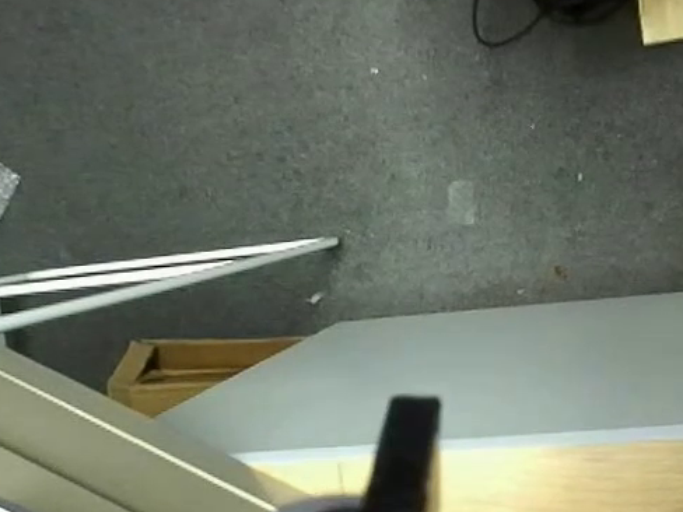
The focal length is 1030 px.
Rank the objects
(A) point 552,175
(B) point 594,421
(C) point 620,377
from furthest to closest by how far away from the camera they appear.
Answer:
1. (A) point 552,175
2. (C) point 620,377
3. (B) point 594,421

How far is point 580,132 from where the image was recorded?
1.781 metres

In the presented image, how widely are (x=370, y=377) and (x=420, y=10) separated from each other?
3.059 feet

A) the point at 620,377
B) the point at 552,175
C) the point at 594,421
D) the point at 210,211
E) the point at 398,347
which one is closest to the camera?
the point at 594,421

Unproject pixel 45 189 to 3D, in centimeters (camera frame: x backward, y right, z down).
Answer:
(-220.1, -58.2, -12.7)

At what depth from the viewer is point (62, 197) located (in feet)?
7.182

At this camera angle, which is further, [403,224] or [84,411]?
[403,224]

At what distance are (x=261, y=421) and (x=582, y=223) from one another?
1001mm

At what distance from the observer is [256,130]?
2.014m

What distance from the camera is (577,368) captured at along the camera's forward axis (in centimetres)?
101.5

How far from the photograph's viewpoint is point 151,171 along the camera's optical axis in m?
2.105

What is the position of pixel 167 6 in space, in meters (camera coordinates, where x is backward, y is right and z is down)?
(-2.061, -0.317, -0.465)

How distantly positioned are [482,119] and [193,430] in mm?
1056

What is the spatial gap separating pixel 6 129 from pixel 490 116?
0.999 metres

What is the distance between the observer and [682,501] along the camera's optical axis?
633mm

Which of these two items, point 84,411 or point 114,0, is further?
point 114,0

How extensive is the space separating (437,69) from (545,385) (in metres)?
1.038

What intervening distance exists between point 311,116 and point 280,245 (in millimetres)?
246

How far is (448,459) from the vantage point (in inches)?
27.05

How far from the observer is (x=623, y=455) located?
64.6cm

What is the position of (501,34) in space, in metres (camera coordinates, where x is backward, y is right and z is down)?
(-1.820, 0.284, -0.387)

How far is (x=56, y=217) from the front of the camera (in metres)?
2.198

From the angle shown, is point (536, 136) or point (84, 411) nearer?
point (84, 411)
